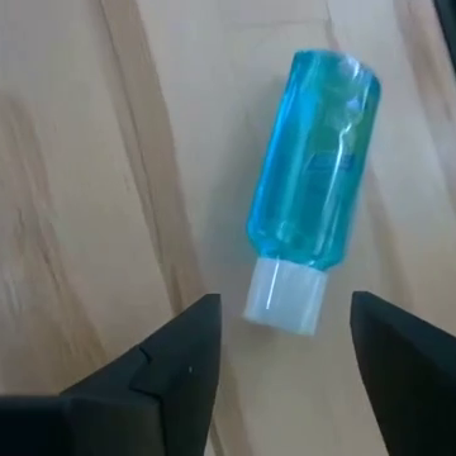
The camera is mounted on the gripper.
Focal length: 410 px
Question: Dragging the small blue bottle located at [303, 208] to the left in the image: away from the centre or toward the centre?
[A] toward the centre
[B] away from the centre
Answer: A

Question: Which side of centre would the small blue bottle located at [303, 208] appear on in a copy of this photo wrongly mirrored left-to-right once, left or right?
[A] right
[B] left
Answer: B

